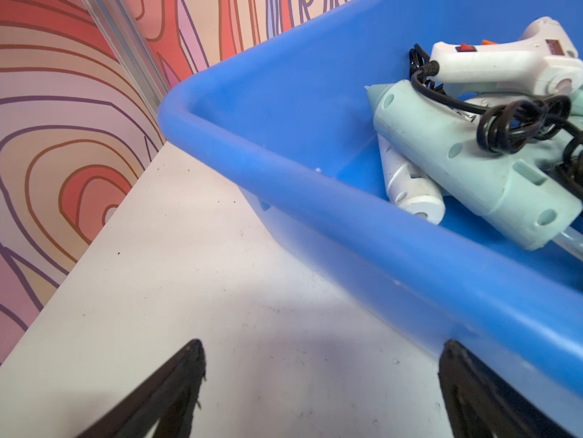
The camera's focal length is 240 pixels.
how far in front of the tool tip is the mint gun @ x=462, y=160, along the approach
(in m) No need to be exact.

0.09 m

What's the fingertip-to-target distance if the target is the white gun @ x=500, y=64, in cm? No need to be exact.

23 cm

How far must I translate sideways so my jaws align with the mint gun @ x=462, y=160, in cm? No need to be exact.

right: 9 cm

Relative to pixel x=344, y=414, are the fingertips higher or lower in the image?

higher

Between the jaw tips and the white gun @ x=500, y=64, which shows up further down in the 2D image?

the jaw tips

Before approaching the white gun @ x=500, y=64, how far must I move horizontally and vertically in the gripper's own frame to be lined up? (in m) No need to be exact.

right: 0.14 m and up: 0.10 m

